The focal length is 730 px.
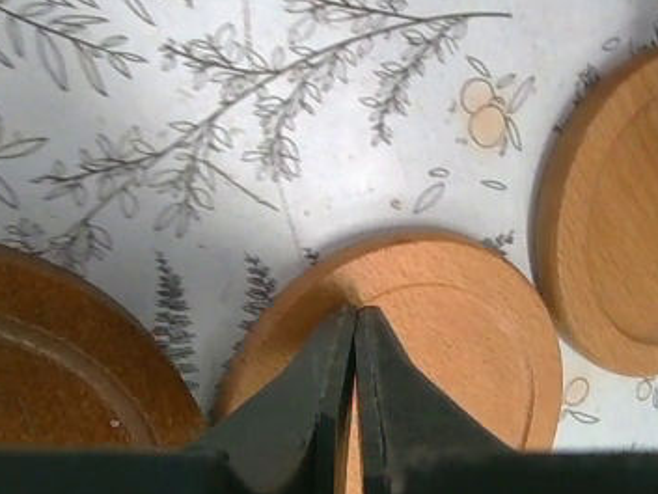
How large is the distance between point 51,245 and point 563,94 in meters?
0.118

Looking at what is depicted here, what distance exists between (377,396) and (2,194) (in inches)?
2.94

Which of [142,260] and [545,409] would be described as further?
[545,409]

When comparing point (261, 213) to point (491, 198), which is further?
point (491, 198)

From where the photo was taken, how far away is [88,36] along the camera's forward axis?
0.412 ft

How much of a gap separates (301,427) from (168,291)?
64 millimetres

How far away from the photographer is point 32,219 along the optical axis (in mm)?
129

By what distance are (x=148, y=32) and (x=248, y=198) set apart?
36 mm

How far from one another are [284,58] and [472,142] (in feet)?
0.158

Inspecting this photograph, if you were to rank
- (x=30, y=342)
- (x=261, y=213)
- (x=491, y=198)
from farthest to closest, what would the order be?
(x=491, y=198) > (x=261, y=213) > (x=30, y=342)

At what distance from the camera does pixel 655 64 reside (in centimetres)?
17.0

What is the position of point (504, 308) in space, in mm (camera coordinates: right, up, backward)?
(41, -14, -167)

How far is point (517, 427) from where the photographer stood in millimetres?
178

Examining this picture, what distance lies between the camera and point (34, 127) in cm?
12.6

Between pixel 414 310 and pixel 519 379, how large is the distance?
3.7 cm

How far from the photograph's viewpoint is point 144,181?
0.443 feet

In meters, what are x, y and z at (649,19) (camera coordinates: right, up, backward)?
(0.080, 0.057, -0.176)

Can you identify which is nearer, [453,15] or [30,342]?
[30,342]

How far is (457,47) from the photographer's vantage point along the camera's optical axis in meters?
0.155

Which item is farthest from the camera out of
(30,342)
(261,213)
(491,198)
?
(491,198)

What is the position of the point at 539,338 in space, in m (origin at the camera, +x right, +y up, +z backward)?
(0.051, -0.022, -0.173)

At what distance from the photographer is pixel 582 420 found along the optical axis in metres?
0.197

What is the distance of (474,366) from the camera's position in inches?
6.61
